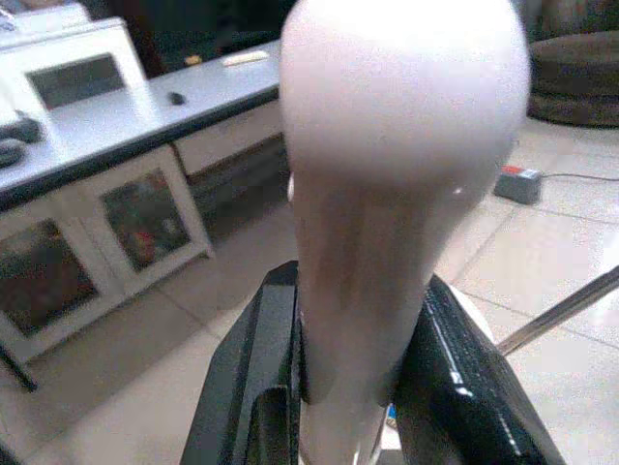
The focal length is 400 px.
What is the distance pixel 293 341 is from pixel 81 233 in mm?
1249

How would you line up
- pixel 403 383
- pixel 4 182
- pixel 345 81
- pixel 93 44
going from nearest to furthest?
pixel 345 81
pixel 403 383
pixel 4 182
pixel 93 44

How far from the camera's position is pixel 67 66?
1.000m

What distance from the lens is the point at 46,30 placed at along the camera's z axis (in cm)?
96.6

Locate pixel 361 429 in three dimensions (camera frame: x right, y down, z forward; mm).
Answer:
(11, 43, 85)

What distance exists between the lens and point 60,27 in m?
0.983

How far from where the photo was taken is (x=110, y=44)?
1.051 m

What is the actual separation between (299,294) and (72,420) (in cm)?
114.6

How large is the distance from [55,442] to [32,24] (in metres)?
0.997

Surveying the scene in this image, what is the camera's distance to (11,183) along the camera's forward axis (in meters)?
0.516

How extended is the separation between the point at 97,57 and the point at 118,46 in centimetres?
6.7

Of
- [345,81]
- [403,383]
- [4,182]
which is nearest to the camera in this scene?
[345,81]

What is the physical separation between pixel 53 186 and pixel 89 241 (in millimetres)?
670

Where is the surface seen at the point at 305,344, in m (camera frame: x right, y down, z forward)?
(-0.001, 0.019, 0.068)

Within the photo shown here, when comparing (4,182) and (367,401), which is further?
(4,182)

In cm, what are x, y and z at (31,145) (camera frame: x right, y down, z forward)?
(-48.8, -15.3, 67.7)

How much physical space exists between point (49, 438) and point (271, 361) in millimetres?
1148

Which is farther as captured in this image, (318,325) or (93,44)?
(93,44)

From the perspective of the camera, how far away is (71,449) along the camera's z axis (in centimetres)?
88.4

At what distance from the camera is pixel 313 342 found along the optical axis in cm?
6.5

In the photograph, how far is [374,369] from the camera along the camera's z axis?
66mm

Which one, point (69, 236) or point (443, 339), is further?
point (69, 236)

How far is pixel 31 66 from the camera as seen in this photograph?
3.127 ft
